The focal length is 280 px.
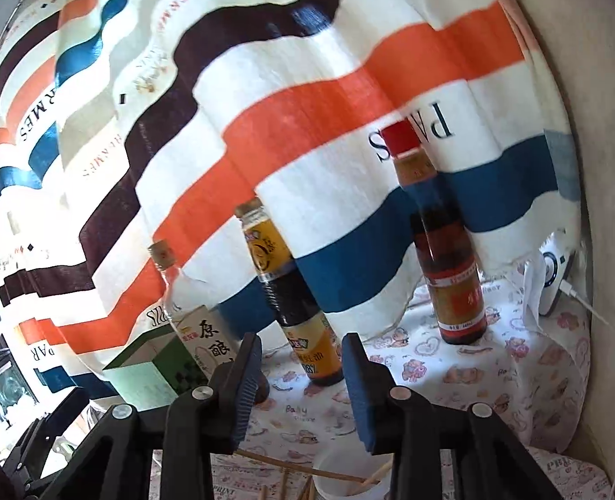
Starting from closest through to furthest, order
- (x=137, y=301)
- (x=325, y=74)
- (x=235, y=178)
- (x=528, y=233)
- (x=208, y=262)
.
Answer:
(x=528, y=233) < (x=325, y=74) < (x=235, y=178) < (x=208, y=262) < (x=137, y=301)

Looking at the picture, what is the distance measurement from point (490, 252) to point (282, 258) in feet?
0.726

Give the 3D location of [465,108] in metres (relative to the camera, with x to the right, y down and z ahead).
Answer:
(0.137, -0.126, 0.190)

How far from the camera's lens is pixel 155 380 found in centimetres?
30.8

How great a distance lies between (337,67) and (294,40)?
0.057m

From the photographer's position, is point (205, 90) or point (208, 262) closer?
point (205, 90)

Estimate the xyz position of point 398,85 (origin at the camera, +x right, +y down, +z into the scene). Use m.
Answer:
(0.088, -0.161, 0.225)

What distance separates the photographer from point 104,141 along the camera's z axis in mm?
326

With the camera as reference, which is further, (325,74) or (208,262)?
(208,262)

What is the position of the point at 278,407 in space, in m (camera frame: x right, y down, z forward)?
(-0.037, 0.204, 0.316)

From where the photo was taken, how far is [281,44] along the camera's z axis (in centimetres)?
22.6

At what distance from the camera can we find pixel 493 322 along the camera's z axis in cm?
27.7

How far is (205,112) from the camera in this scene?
0.249 metres

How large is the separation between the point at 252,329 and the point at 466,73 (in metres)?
0.406

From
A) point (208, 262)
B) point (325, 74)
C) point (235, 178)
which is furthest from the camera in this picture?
point (208, 262)

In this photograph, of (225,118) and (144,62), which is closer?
(225,118)

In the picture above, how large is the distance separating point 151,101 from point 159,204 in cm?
14.2

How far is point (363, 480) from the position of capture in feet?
0.725

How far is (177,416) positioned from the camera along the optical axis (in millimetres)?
61

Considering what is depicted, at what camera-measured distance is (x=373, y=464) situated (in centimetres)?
24.5

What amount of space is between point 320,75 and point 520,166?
0.747ft

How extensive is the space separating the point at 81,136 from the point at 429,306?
0.583 meters

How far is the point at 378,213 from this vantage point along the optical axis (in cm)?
26.3
